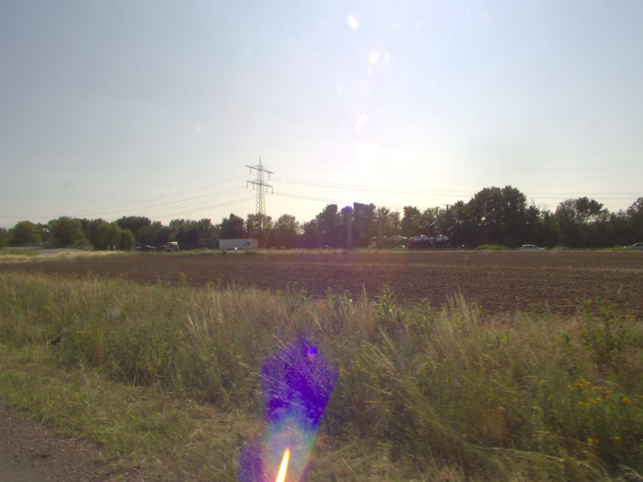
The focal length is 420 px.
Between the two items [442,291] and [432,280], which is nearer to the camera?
[442,291]

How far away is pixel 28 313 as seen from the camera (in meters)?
9.47

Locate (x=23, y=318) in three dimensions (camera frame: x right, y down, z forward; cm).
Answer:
(-638, 160, 907)

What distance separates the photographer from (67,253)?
242ft

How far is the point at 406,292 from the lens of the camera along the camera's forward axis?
11323mm

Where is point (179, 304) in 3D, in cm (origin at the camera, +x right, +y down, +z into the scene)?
(-267, 115, 796)

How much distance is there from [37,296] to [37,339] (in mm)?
2924

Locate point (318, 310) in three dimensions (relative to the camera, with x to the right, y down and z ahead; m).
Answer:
(-0.04, 1.01, 6.31)

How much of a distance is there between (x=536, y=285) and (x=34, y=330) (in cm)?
1270

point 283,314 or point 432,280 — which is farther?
point 432,280

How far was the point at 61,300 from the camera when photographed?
32.7 feet

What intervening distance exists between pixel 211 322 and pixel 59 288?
6.78 m

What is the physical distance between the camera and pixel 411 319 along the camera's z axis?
6244 millimetres

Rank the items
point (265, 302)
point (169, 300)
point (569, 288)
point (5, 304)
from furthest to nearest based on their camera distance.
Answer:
point (569, 288)
point (5, 304)
point (169, 300)
point (265, 302)

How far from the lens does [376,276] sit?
16.1 m

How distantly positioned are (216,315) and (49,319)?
4.81m

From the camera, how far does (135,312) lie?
26.3ft

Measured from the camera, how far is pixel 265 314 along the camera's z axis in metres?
6.87

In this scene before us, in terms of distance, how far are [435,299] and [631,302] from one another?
416cm

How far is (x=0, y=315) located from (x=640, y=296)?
1463 centimetres

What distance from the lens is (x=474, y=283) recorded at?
43.8ft

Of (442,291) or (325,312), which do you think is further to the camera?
(442,291)

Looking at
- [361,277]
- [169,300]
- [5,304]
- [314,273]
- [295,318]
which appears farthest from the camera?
[314,273]
